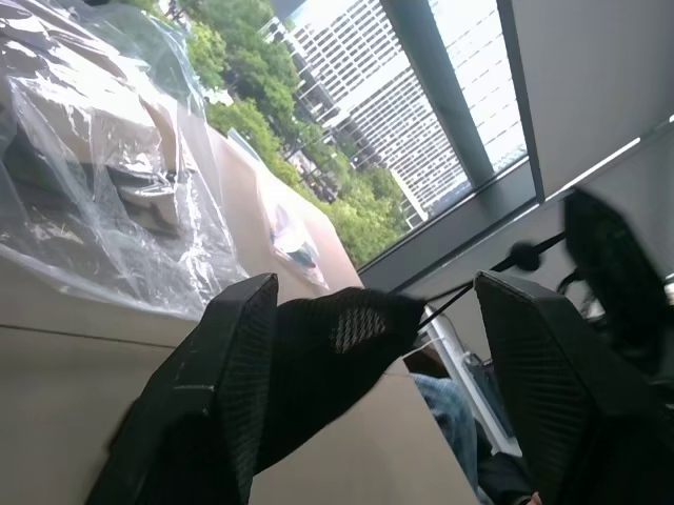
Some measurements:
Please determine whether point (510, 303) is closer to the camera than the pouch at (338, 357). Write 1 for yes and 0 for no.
1

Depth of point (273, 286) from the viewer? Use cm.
About 10.2 centimeters

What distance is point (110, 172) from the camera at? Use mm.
About 272 millimeters

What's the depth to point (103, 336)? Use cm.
About 23.4 centimeters

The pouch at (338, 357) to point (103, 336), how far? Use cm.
About 17.7 centimeters

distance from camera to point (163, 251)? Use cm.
About 30.8 centimeters

